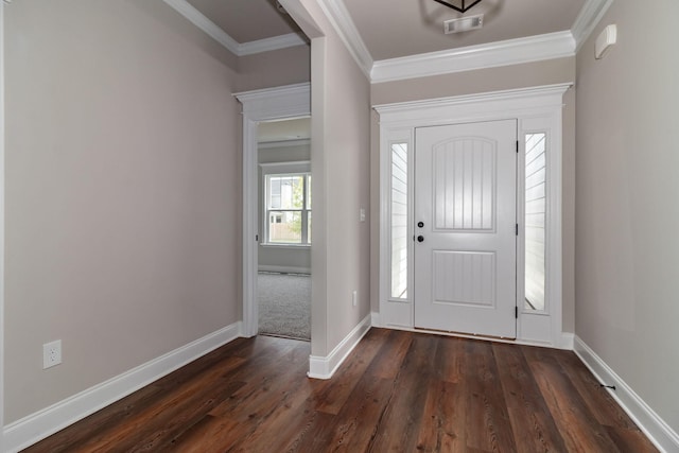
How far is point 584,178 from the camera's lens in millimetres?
2709

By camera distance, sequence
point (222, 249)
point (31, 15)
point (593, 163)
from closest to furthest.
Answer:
1. point (31, 15)
2. point (593, 163)
3. point (222, 249)

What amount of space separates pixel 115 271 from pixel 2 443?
0.90 metres

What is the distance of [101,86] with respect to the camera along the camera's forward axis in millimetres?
2018

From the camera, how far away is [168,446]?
1.67 m

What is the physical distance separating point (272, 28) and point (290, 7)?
96cm

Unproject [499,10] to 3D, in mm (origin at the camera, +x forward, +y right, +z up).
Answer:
(2578, 1187, 1609)

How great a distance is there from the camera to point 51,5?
5.76 feet

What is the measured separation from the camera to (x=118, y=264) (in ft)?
6.96

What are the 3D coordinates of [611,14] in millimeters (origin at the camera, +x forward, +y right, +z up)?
(2250, 1766, 1377)

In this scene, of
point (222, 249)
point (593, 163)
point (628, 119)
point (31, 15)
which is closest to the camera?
point (31, 15)

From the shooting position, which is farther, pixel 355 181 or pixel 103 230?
pixel 355 181

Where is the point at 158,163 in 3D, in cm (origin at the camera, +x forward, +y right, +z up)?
(241, -126, 44)

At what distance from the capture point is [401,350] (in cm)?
290

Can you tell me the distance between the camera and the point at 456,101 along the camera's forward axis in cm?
323

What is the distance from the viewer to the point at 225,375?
2.43 m

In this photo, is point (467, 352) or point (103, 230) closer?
point (103, 230)

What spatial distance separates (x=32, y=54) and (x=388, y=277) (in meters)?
3.01

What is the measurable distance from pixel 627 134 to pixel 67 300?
10.7ft

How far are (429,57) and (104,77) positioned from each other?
2639 mm

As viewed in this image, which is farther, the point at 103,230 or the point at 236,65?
the point at 236,65

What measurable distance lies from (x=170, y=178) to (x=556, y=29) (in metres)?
3.26

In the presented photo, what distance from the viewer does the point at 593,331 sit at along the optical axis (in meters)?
2.52
